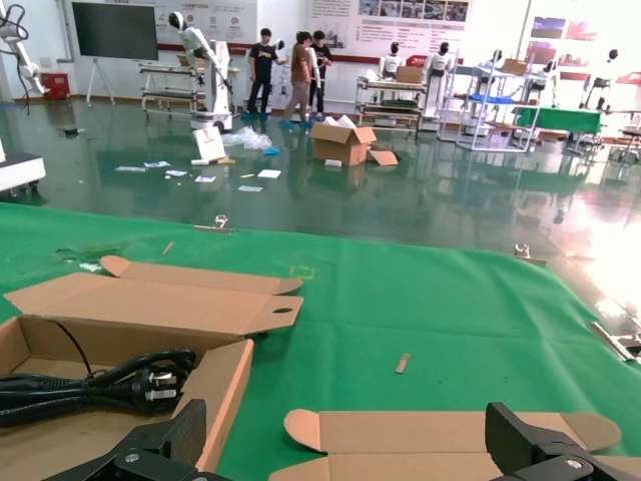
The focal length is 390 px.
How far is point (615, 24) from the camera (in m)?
4.807
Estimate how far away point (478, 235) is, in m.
2.745
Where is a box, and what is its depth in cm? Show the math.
Pixel: (337, 142)
Opposite edges: (314, 142), (367, 147)
Size in the image = √((367 - 314)² + (147 - 142)²) = 53 px
Physical size ≈ 56.1 cm
Depth = focal length · physical size / size in the image = 390 · 56.1 / 53 = 412.8 cm
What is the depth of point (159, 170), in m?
3.537
